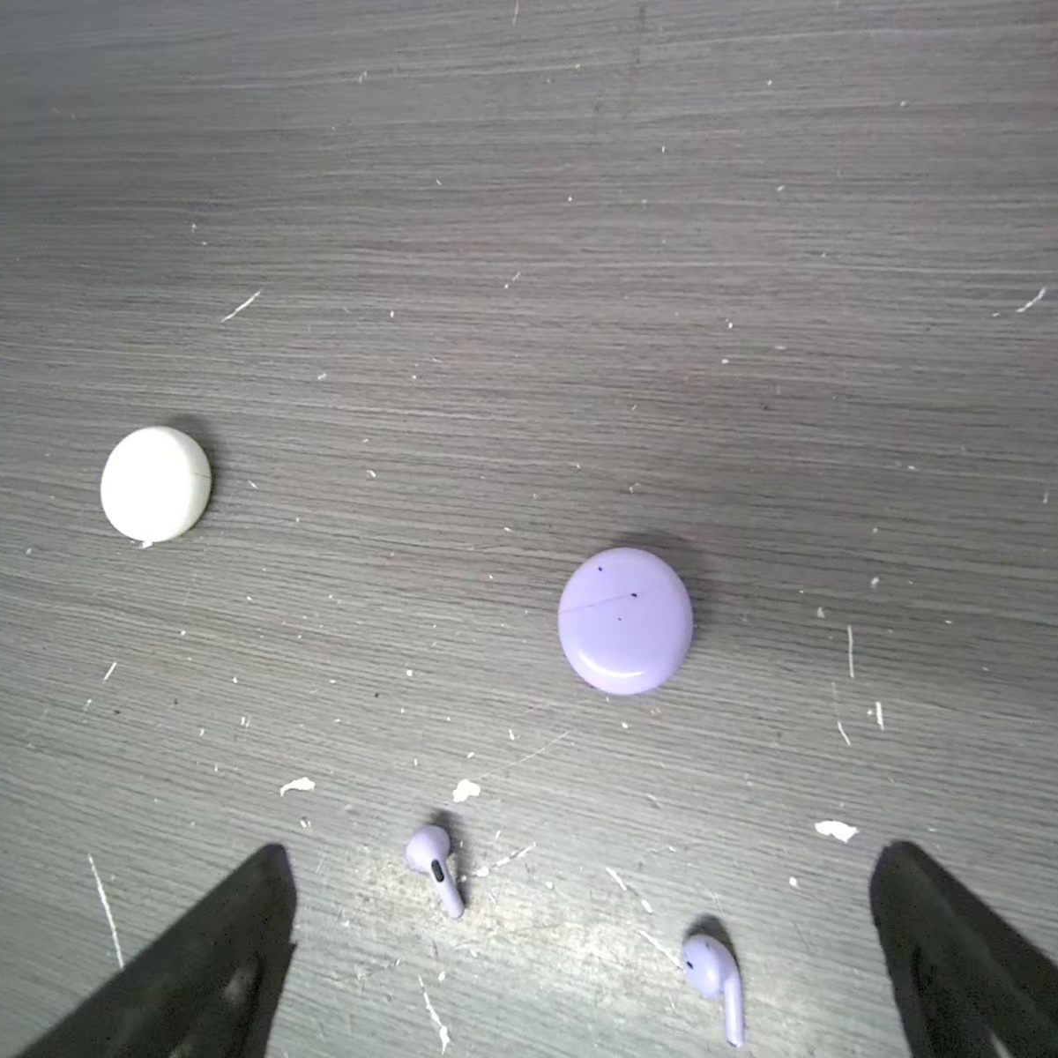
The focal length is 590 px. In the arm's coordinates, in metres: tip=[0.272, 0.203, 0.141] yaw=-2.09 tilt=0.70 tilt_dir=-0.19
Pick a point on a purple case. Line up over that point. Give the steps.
Purple case: pixel (625, 620)
Spot straight below the gripper: (677, 751)
Error right in the picture ~ -0.014 m
Error up in the picture ~ 0.044 m
Picture right, in the arm's axes = (cos(yaw), sin(yaw)) = (cos(-2.09), sin(-2.09)) = (-0.496, -0.868)
Picture up, in the arm's axes = (-sin(yaw), cos(yaw)) = (0.868, -0.496)
Move = error right * picture right + error up * picture up = -0.014 * (-0.496, -0.868) + 0.044 * (0.868, -0.496) = (0.045, -0.010) m
Goal = tip + move = (0.272, 0.203) + (0.045, -0.010) = (0.317, 0.193) m
Distance to move = sqrt(0.045**2 + (-0.010)**2) = 0.046 m
Lined up before the move (within 0.02 m)? 0.046 >= 0.02, so no
